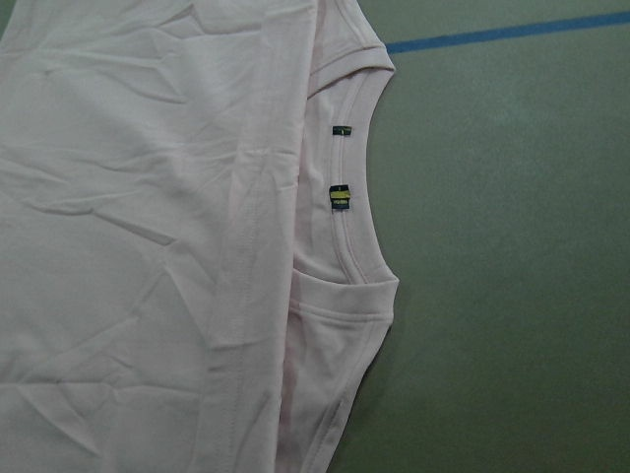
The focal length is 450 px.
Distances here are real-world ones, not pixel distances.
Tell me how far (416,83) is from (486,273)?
139 millimetres

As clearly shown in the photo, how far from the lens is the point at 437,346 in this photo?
234 mm

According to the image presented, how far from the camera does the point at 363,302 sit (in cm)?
24.8

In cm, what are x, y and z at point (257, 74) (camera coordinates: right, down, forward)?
(-4.3, -11.7, 33.3)

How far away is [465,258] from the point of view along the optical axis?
0.25 metres

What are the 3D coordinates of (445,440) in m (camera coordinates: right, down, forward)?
(0.061, 0.097, 0.215)

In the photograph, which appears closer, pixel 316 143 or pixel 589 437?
pixel 589 437

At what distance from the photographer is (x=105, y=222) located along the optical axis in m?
0.31

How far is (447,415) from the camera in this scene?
220 mm

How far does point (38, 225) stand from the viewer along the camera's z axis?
0.32 m

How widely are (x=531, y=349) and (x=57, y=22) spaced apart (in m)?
0.47

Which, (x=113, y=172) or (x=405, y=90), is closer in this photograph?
(x=405, y=90)

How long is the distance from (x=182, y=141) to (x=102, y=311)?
127 mm

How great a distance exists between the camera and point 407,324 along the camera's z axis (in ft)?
0.79

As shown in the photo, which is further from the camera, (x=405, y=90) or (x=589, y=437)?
(x=405, y=90)

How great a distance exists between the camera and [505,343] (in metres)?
0.23

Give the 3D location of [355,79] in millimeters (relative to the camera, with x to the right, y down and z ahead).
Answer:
(27, -108, 315)

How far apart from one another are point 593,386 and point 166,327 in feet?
0.74

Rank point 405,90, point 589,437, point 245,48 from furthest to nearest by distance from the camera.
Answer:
point 245,48 > point 405,90 > point 589,437

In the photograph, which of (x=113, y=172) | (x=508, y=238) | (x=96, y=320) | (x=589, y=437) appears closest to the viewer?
(x=589, y=437)

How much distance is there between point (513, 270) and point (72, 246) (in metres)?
0.28

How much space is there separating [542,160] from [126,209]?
0.27m

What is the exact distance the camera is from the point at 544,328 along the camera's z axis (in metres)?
0.23
